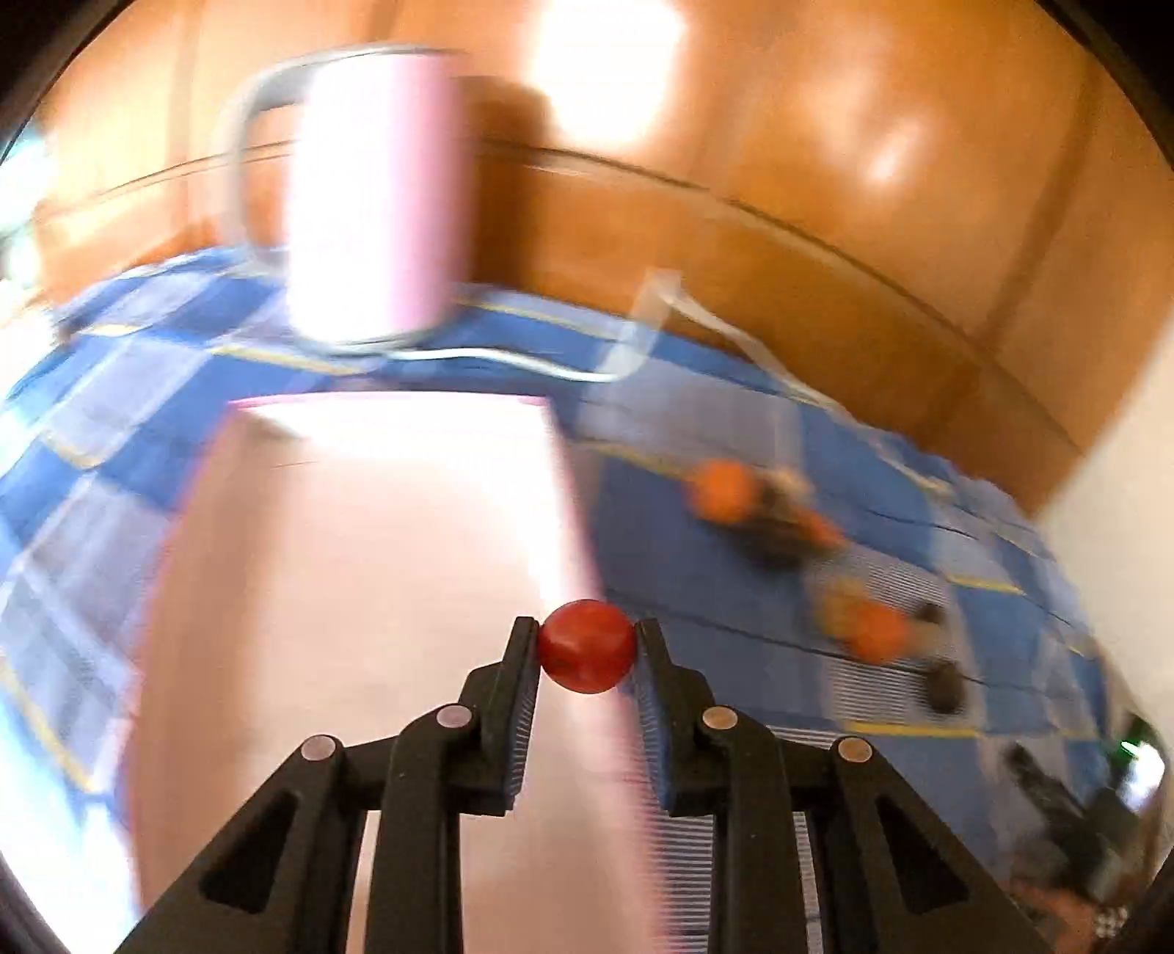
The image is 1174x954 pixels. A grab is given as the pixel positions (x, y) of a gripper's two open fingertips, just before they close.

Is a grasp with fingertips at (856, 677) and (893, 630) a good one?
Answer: Yes

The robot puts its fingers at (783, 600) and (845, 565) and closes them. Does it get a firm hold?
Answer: No

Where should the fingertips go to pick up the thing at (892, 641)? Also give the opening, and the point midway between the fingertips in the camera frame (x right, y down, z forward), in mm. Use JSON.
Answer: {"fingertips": [[829, 574], [889, 675]], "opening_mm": 80, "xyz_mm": [176, 72, 243]}

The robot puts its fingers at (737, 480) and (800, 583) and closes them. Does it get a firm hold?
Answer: Yes

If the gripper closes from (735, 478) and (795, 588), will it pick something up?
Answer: Yes

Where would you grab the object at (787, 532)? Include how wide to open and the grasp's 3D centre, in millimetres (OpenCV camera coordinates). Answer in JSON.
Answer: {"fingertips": [[682, 464], [735, 553]], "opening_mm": 73, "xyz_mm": [77, -3, 272]}

